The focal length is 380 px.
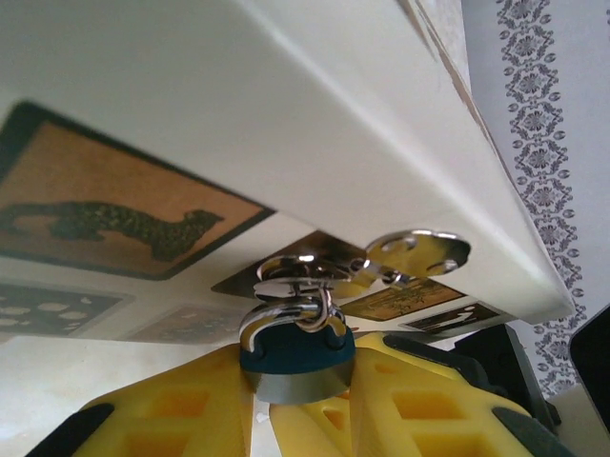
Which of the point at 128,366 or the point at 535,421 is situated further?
the point at 128,366

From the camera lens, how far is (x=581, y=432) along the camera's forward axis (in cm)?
12.3

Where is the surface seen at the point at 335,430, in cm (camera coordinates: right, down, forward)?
(1.0, 5.3, 9.8)

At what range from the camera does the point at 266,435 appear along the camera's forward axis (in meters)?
0.197

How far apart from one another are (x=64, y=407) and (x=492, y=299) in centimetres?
14.4

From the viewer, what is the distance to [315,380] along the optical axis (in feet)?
0.251

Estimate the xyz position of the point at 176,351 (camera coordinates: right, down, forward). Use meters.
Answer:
(-0.053, 0.052, 0.163)

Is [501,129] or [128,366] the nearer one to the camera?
[128,366]

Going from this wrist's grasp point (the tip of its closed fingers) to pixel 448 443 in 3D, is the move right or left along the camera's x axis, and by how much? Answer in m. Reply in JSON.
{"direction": "right", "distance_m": 0.023}

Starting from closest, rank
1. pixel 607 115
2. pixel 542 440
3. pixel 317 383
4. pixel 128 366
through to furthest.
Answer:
pixel 542 440, pixel 317 383, pixel 128 366, pixel 607 115

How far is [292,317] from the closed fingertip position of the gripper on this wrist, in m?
0.027

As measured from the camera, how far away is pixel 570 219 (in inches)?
21.85

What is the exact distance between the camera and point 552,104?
564 millimetres

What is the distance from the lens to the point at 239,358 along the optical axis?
0.083 m

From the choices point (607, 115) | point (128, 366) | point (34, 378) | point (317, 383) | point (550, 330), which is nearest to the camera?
point (317, 383)

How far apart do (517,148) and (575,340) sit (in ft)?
1.864

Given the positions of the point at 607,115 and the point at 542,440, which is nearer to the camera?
the point at 542,440

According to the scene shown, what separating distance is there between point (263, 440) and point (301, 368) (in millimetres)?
147

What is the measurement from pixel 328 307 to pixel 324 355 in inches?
0.46

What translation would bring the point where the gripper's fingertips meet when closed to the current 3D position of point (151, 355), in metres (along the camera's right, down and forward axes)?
(-0.062, 0.017, 0.060)

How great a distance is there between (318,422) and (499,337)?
0.298 feet

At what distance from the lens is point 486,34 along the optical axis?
0.616 meters

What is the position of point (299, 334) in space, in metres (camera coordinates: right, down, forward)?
(0.000, 0.022, 0.080)

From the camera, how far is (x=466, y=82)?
1.835ft

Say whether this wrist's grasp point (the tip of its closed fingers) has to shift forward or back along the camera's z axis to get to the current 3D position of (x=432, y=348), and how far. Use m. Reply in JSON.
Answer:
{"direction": "forward", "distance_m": 0.035}

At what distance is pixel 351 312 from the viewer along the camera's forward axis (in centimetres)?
10.3

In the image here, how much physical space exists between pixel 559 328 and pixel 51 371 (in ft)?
2.172
